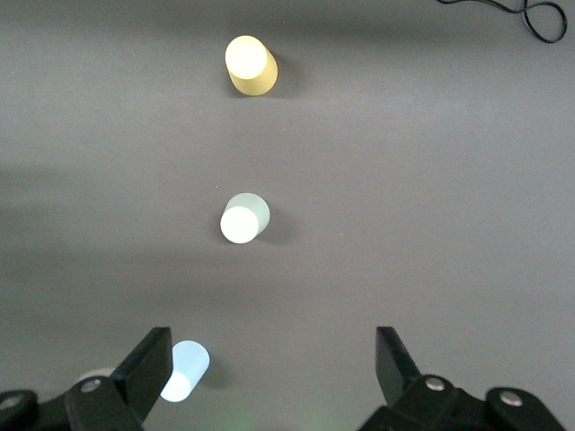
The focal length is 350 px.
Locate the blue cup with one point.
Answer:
[184,371]

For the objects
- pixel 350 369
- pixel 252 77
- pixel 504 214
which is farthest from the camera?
pixel 350 369

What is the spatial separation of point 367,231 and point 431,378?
499 mm

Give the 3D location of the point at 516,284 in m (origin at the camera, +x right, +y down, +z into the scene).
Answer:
(0.398, 0.119, 0.606)

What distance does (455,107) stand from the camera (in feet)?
1.818

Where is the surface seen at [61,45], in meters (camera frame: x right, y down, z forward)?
(-0.367, -0.276, 0.554)

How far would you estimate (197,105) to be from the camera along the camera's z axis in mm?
565

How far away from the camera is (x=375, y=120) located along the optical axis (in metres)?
0.562

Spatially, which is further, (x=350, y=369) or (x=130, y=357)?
(x=350, y=369)

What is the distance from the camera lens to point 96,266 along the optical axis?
2.042ft

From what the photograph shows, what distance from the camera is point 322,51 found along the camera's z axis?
54.5 cm

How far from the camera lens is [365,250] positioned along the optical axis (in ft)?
1.978

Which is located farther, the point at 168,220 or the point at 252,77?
the point at 168,220

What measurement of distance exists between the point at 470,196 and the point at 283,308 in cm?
37.5

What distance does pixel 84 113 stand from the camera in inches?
22.56

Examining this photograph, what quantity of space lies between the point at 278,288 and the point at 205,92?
1.161 feet

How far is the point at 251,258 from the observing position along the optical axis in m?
0.612

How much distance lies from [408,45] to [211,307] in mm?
551
